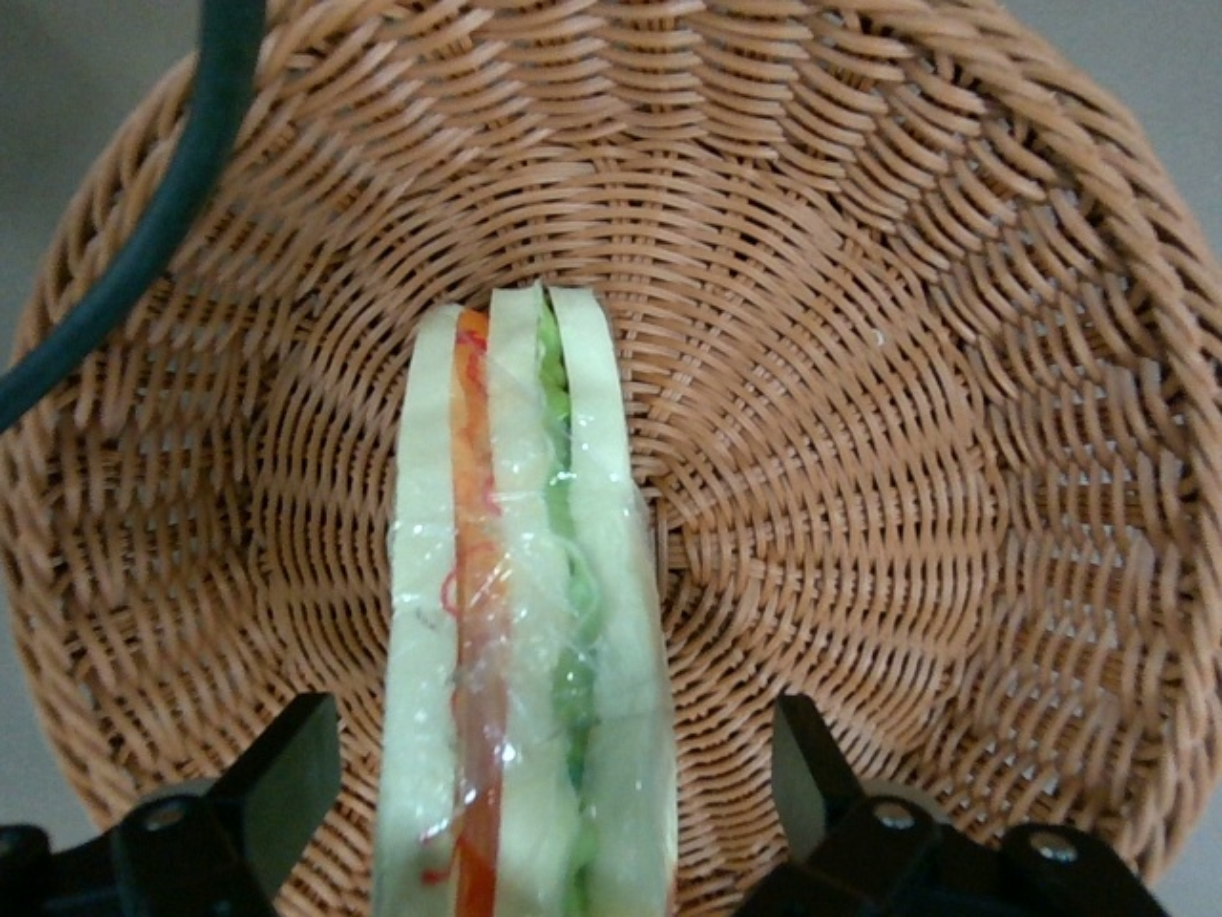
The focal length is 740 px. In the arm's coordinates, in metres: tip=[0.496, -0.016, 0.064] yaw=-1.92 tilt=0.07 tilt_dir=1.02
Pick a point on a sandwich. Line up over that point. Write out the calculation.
Sandwich: pixel (520, 631)
Where the gripper would land: (561, 705)
Offset right in the picture: about -0.003 m
Offset up in the picture: about 0.028 m
Picture right, in the arm's axes = (cos(yaw), sin(yaw)) = (cos(-1.92), sin(-1.92)) = (-0.342, -0.940)
Picture up, in the arm's axes = (-sin(yaw), cos(yaw)) = (0.940, -0.342)
Move = offset right * picture right + offset up * picture up = -0.003 * (-0.342, -0.940) + 0.028 * (0.940, -0.342) = (0.027, -0.007) m
Target = tip + move = (0.496, -0.016) + (0.027, -0.007) = (0.523, -0.023) m
Length of the move = sqrt(0.027^2 + (-0.007)^2) = 0.028 m
Lined up before moving (within 0.02 m)? 0.028 >= 0.02, so no
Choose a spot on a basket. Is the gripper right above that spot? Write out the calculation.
Basket: pixel (917, 383)
Where the gripper would land: (561, 705)
Offset right in the picture: about 0.090 m
Offset up in the picture: about 0.068 m
Picture right, in the arm's axes = (cos(yaw), sin(yaw)) = (cos(-1.92), sin(-1.92)) = (-0.342, -0.940)
Picture up, in the arm's axes = (-sin(yaw), cos(yaw)) = (0.940, -0.342)
Move = offset right * picture right + offset up * picture up = 0.090 * (-0.342, -0.940) + 0.068 * (0.940, -0.342) = (0.033, -0.108) m
Target = tip + move = (0.496, -0.016) + (0.033, -0.108) = (0.529, -0.124) m
Length of the move = sqrt(0.033^2 + (-0.108)^2) = 0.113 m
Lined up (within 0.02 m)? 0.113 >= 0.02, so no
